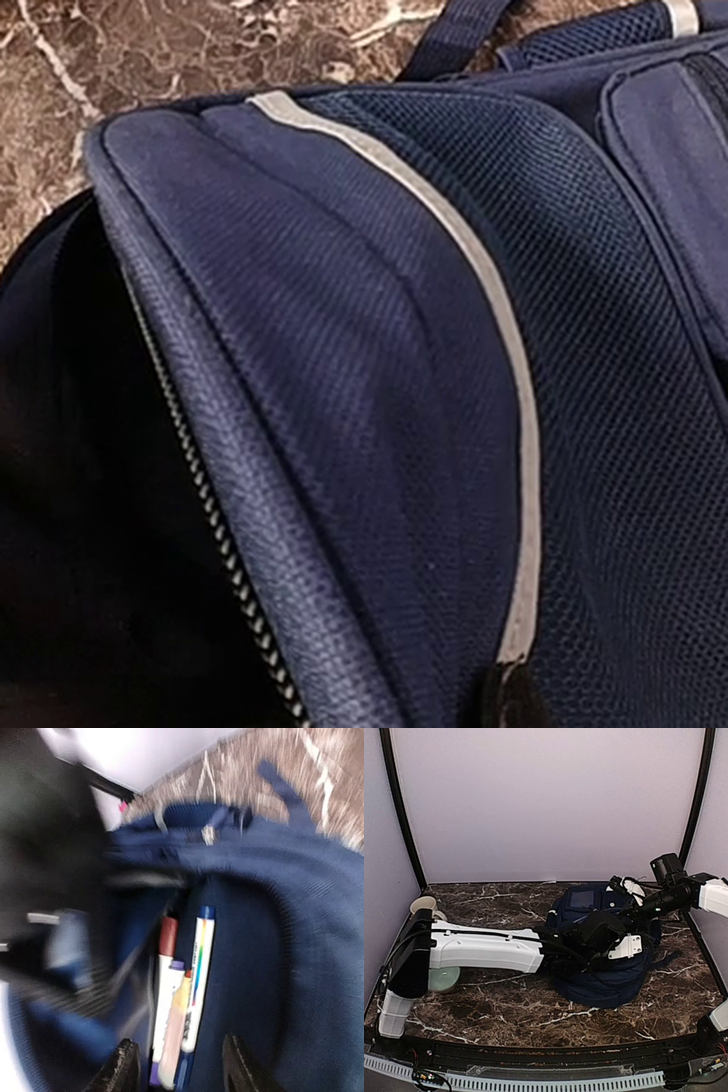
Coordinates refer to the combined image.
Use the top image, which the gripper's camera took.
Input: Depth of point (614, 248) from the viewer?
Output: Approximately 18.7 cm.
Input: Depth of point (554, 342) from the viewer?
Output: Approximately 17.8 cm.
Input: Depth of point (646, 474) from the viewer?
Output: Approximately 16.2 cm.
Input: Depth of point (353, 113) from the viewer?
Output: Approximately 19.9 cm.
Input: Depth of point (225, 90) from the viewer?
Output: Approximately 34.9 cm.
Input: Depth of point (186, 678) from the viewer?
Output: Approximately 10.8 cm.
